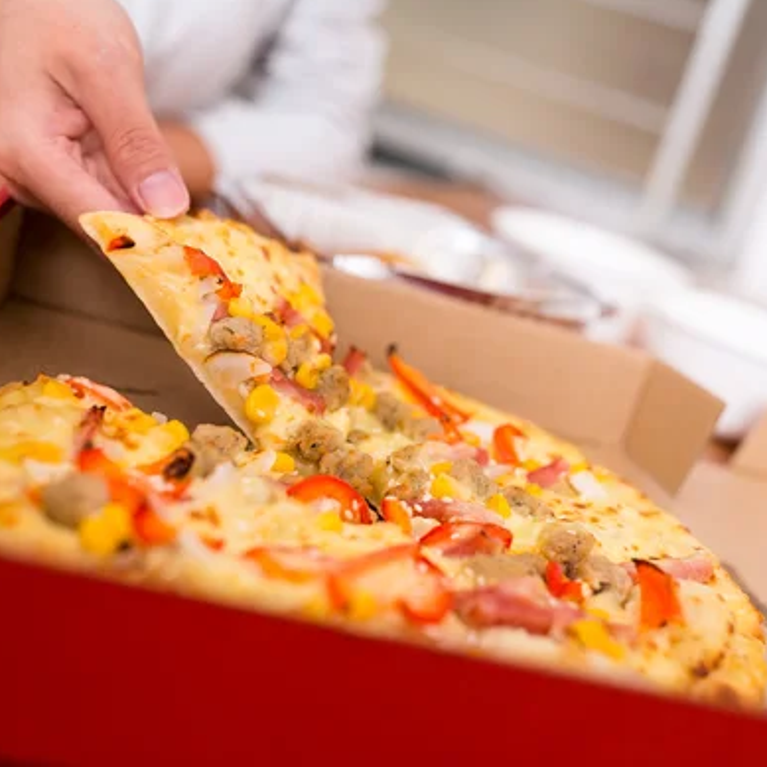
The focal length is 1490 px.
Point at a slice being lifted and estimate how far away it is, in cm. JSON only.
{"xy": [233, 314], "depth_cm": 50.7}
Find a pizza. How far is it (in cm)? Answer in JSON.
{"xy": [357, 511], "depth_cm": 47.1}
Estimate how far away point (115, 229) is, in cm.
50.5
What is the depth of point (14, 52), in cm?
54.7
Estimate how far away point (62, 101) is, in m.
0.546
